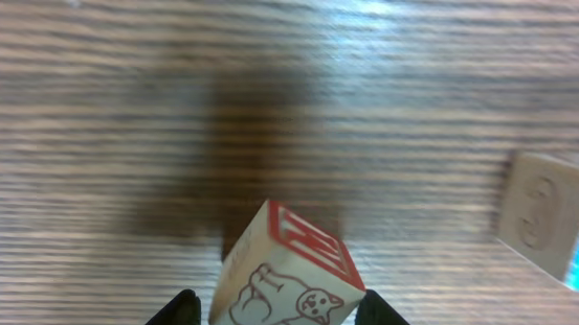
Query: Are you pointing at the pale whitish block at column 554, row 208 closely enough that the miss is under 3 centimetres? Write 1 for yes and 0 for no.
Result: 0
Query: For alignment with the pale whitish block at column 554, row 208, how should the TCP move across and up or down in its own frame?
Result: right 7.5 centimetres, up 2.9 centimetres
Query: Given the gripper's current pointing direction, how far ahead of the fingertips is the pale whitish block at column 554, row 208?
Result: 0.6 centimetres
